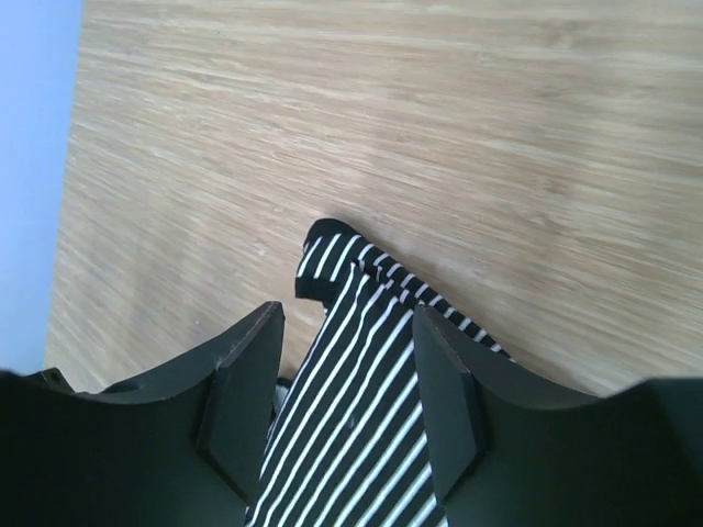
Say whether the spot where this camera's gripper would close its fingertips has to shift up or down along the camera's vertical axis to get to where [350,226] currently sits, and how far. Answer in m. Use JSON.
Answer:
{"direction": "up", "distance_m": 0.040}

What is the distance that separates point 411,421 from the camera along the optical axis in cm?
20.2

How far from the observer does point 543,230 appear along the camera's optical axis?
0.647 feet

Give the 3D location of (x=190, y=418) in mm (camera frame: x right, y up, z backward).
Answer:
(-25, -24, -65)

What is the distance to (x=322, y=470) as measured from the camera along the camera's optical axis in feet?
0.77

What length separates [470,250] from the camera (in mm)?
217

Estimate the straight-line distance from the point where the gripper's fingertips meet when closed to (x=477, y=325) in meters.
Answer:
0.09

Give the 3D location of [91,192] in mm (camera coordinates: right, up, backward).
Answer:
(-277, 75, -452)

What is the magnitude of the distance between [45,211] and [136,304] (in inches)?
9.19

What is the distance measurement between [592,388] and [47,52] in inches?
23.81

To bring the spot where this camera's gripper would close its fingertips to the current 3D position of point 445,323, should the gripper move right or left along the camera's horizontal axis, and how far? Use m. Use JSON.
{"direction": "right", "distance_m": 0.029}

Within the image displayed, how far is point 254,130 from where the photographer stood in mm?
305

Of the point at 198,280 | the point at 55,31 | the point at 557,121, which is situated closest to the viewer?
the point at 557,121

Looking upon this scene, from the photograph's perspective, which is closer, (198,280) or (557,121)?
(557,121)

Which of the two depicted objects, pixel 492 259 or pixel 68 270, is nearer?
pixel 492 259

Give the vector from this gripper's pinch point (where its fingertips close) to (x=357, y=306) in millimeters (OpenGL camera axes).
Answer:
(5, -4, -70)

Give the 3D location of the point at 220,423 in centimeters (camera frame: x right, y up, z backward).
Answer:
(-2.5, -3.0, -8.0)

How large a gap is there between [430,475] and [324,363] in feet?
0.25

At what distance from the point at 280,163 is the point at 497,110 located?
145 millimetres

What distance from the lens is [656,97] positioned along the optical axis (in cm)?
17.1

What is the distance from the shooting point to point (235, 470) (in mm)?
91

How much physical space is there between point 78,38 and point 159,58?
0.19 meters

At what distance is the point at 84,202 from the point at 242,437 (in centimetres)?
46.7

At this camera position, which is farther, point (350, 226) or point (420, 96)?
point (350, 226)

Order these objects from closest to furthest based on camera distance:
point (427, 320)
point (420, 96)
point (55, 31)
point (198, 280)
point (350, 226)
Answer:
point (427, 320)
point (420, 96)
point (350, 226)
point (198, 280)
point (55, 31)

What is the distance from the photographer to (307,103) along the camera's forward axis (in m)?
0.28

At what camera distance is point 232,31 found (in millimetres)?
315
